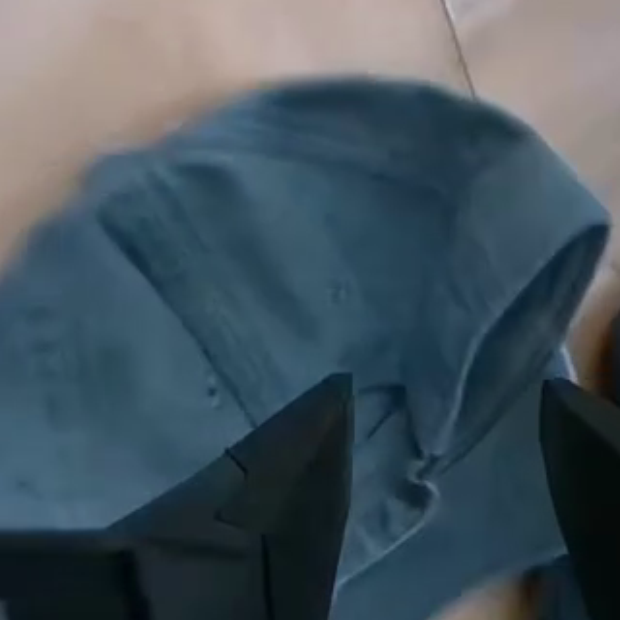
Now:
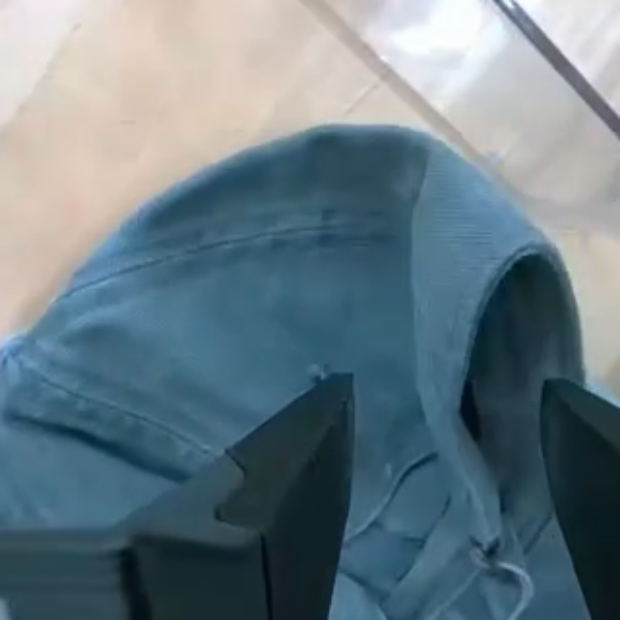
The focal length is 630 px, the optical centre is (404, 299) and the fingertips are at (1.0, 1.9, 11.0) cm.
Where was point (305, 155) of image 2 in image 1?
[408, 100]
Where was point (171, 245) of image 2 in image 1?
[281, 125]
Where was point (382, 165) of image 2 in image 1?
[463, 132]
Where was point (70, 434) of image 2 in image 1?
[132, 258]
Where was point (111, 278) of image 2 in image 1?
[229, 131]
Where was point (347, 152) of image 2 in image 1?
[443, 112]
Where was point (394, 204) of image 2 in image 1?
[455, 166]
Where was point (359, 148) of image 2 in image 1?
[457, 114]
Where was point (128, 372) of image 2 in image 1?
[206, 218]
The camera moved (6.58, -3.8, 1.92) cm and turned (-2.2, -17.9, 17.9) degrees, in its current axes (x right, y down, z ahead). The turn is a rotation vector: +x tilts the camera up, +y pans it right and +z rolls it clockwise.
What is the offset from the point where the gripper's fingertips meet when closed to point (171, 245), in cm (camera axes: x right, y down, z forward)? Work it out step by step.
Same point in image 1: (281, 125)
Lens distortion: small
Without the rotation = (281, 125) rotated by (2.2, 17.9, -17.9) degrees = (426, 119)
Disparity in x = 426 - 171 = 255 px
Pixels from centre = 426 - 404 = 22 px
Depth = (focal length * move right - pixels from centre * move ahead) / disparity = (630 * 6.58 - 22 * 1.92) / 255 = (4145.4 - 42.24) / 255 = 4103.16 / 255 = 16.1 cm
Right of the camera = (x - centre x) * depth / focal length = (171 - 404) * 16.1 / 630 = -6.0 cm
Down from the camera = (y - centre y) * depth / focal length = (245 - 299) * 16.1 / 630 = -1.4 cm
Offset = (right, down, depth) - fingertips = (-6.0, -1.4, 16.1) - (1.0, 1.9, 11.0) = (-7.0, -3.3, 5.1) cm
Between the fingers? no
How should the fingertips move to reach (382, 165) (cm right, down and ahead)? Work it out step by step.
Same point in image 1: (463, 132)
Lens distortion: small
Without the rotation = (463, 132) rotated by (2.2, 17.9, -17.9) degrees = (608, 50)
Disparity in x = 608 - 382 = 226 px
Pixels from centre = 608 - 404 = 204 px
Depth = (focal length * move right - pixels from centre * move ahead) / disparity = (630 * 6.58 - 204 * 1.92) / 226 = (4145.4 - 391.68) / 226 = 3753.72 / 226 = 16.6 cm
Right of the camera = (x - centre x) * depth / focal length = (382 - 404) * 16.6 / 630 = -0.6 cm
Down from the camera = (y - centre y) * depth / focal length = (165 - 299) * 16.6 / 630 = -3.5 cm
Offset = (right, down, depth) - fingertips = (-0.6, -3.5, 16.6) - (1.0, 1.9, 11.0) = (-1.6, -5.4, 5.6) cm
Between the fingers? no
